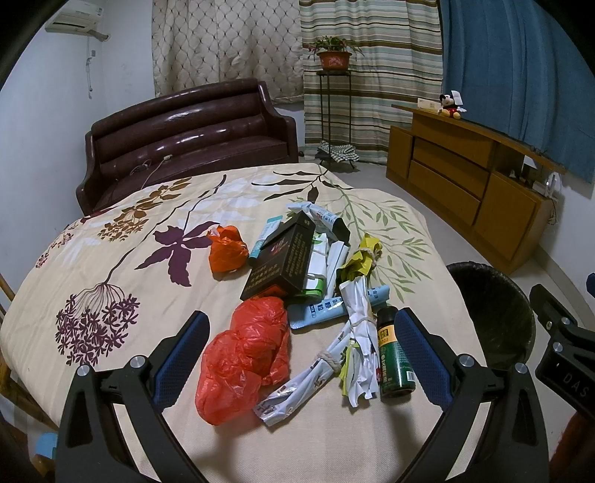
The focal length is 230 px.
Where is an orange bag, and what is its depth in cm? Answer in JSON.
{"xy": [227, 248], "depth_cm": 21.2}
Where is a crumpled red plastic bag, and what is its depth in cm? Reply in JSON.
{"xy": [242, 356], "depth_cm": 12.1}
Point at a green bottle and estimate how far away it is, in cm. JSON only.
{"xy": [394, 356], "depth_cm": 13.3}
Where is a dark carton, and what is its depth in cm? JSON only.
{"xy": [282, 260], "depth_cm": 17.4}
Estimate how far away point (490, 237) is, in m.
0.953
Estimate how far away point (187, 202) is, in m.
0.369
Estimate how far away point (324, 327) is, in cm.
17.7
